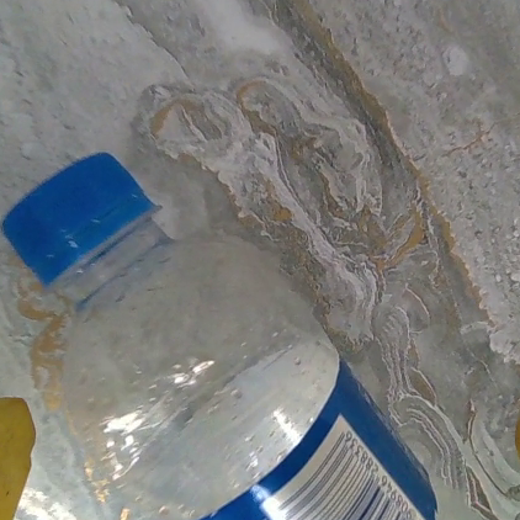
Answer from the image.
If y coordinates were measured upward from the bottom edge of the photo, which of the blue cap at <93, 197> or the blue label at <383, 499> would have the larger y?
[A] the blue label
[B] the blue cap
B
Cropping away the lower part of the picture bit by bit, which of the blue label at <383, 499> or the blue cap at <93, 197> is the last to remain?
[A] the blue label
[B] the blue cap
B
Suppose the blue label at <383, 499> leans over sideways onto the blue cap at <93, 197>. Which side of the blue label at <383, 499> should be propped, left or right, camera's view?
[A] right
[B] left
B
If the robot pushed the blue cap at <93, 197> sideways toward the blue label at <383, 499>, would it push to the left or right, as seen by the camera?
[A] right
[B] left
A
